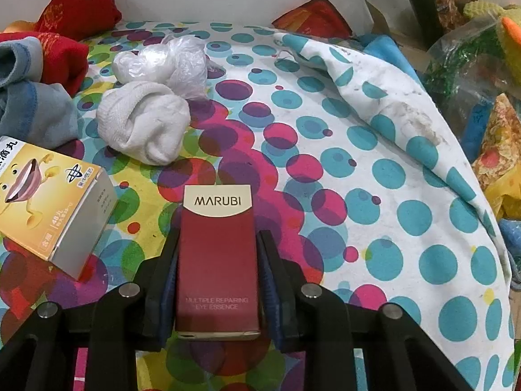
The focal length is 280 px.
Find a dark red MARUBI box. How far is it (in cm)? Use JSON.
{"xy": [217, 259], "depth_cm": 8.9}
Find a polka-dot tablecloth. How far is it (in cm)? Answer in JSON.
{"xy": [378, 179], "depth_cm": 15.8}
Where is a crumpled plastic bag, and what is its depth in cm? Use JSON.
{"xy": [172, 62], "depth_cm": 17.6}
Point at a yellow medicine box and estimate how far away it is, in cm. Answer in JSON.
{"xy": [42, 201], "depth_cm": 10.7}
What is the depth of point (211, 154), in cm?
16.8
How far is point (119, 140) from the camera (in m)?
0.145
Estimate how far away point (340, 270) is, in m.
0.121
